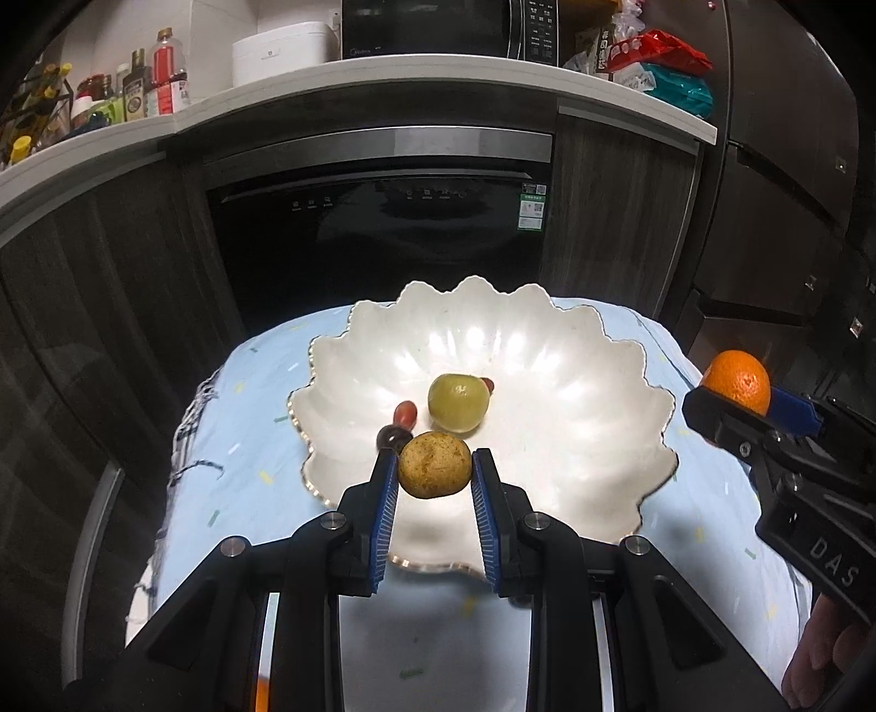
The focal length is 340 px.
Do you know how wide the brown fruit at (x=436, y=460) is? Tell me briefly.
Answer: Close to 0.9 inches.
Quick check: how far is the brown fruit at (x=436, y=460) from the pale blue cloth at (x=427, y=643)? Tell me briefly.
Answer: That's roughly 5.5 inches.
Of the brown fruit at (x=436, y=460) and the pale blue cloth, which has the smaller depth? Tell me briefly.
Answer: The brown fruit is the nearer one.
